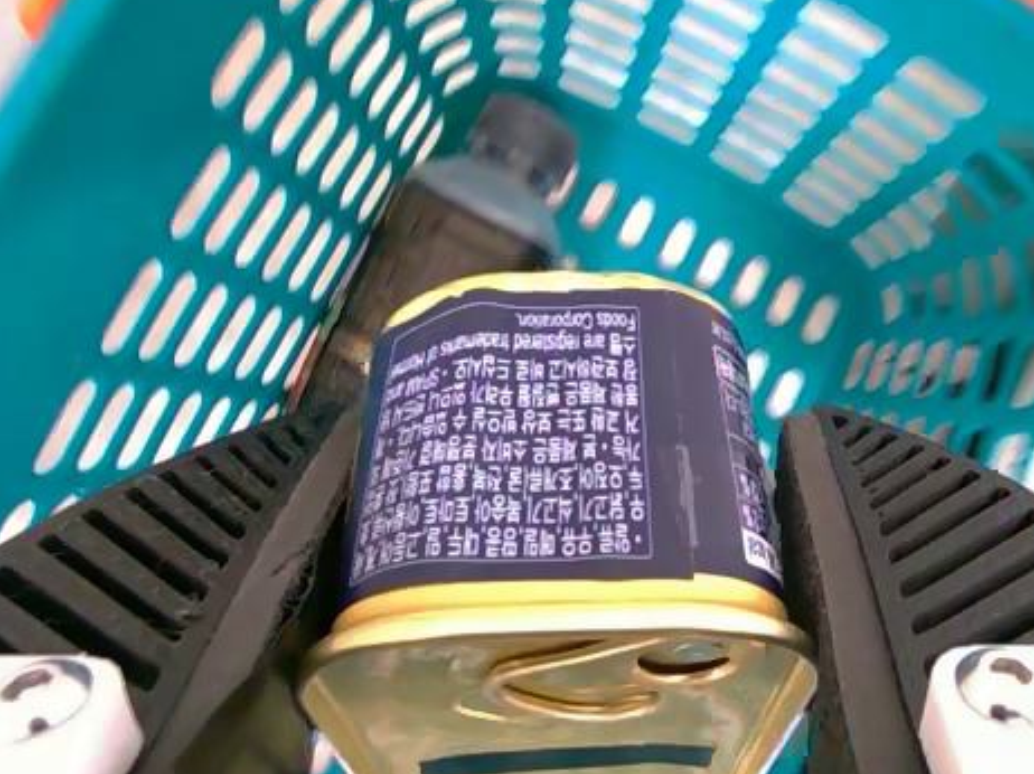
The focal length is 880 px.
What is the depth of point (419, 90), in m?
0.317
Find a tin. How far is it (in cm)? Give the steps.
Pixel: (562, 663)
Opposite edges: (348, 562), (777, 562)
Size in pixels = 777 − 348 = 429 px
Actual size ≈ 4.7 cm
Depth = focal length × actual size ÷ size in pixels = 880 × 4.7 ÷ 429 = 9.6 cm
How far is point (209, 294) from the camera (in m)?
0.249
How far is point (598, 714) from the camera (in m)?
0.099
